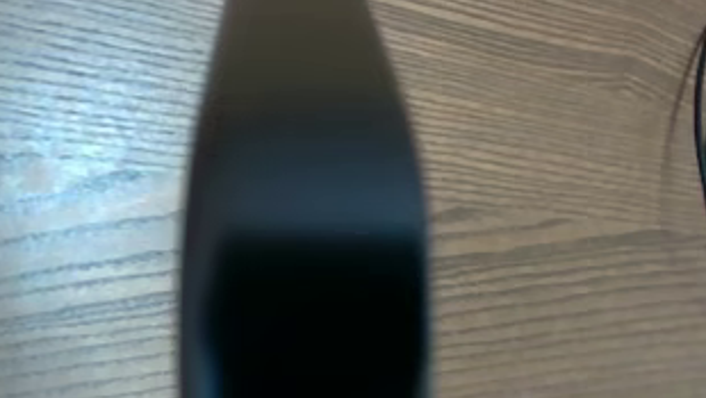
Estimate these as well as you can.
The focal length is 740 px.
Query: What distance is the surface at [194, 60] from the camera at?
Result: It's about 31.9 centimeters away.
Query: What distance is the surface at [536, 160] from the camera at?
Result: It's about 43.0 centimeters away.
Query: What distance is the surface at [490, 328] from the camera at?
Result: It's about 41.5 centimeters away.
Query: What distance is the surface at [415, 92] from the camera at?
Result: It's about 38.3 centimeters away.
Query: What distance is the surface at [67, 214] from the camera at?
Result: It's about 29.0 centimeters away.
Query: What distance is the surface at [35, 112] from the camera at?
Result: It's about 28.3 centimeters away.
